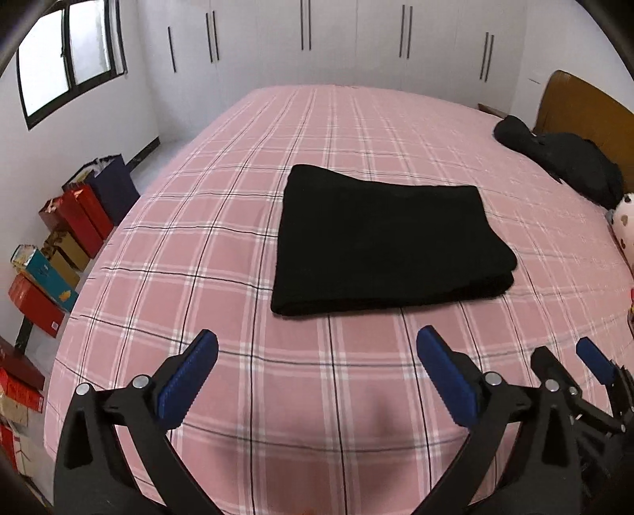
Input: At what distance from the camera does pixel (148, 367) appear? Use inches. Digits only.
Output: 7.1
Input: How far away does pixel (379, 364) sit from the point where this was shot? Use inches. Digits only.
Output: 7.8
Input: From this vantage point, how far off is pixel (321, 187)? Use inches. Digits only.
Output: 12.6
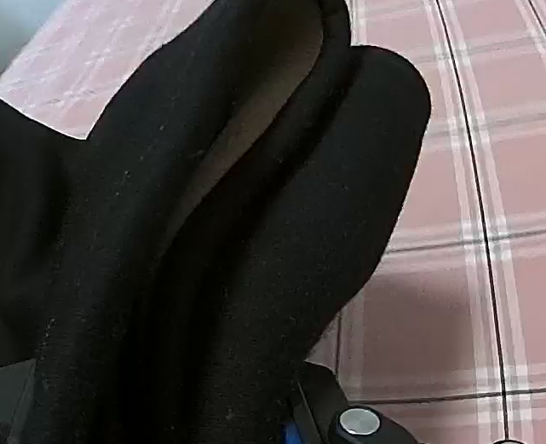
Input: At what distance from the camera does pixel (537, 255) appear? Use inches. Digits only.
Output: 9.6
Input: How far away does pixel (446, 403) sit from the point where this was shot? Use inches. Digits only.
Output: 8.4
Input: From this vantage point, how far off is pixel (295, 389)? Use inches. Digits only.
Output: 3.7
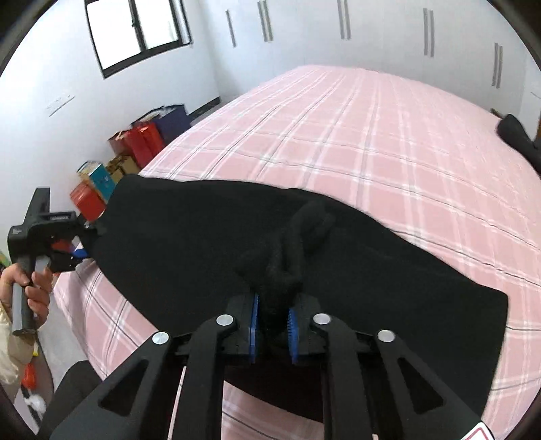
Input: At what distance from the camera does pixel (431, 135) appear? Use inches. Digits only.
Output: 14.0
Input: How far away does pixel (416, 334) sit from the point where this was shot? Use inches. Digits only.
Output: 5.0
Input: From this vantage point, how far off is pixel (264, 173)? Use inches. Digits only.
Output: 12.5
